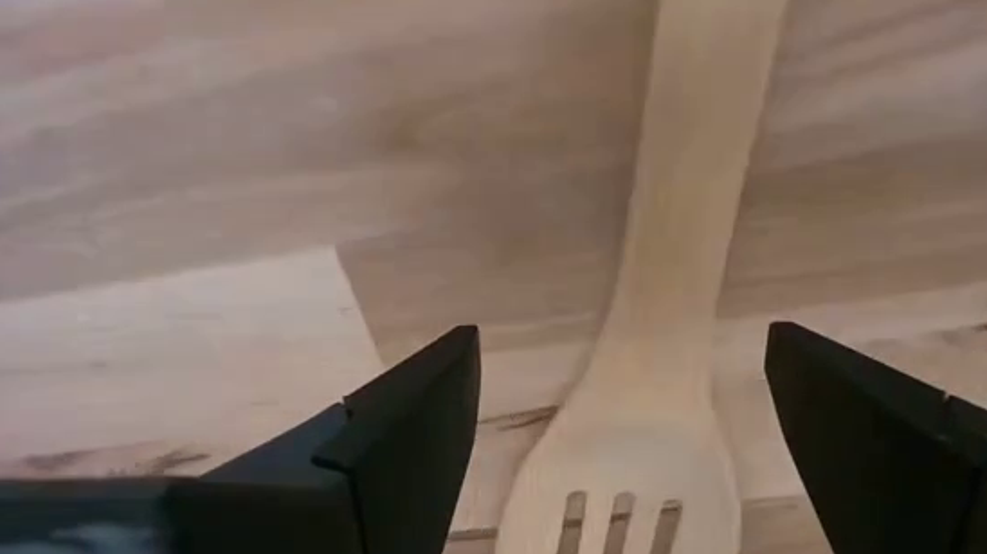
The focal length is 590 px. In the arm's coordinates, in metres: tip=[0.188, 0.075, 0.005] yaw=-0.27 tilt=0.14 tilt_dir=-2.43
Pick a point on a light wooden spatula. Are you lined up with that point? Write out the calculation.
Light wooden spatula: at (633, 439)
Spot straight below the gripper: (630, 295)
Gap right in the picture: about 0.003 m
Gap up in the picture: about -0.040 m
Picture right, in the arm's axes = (cos(yaw), sin(yaw)) = (cos(-0.27), sin(-0.27)) = (0.964, -0.267)
Picture up, in the arm's axes = (-sin(yaw), cos(yaw)) = (0.267, 0.964)
Move = gap right * picture right + gap up * picture up = 0.003 * (0.964, -0.267) + (-0.040) * (0.267, 0.964) = (-0.008, -0.039) m
Goal = tip + move = (0.188, 0.075) + (-0.008, -0.039) = (0.180, 0.036) m
Distance to move = sqrt((-0.008)^2 + (-0.039)^2) = 0.040 m
Lined up (within 0.02 m)? 0.040 >= 0.02, so no
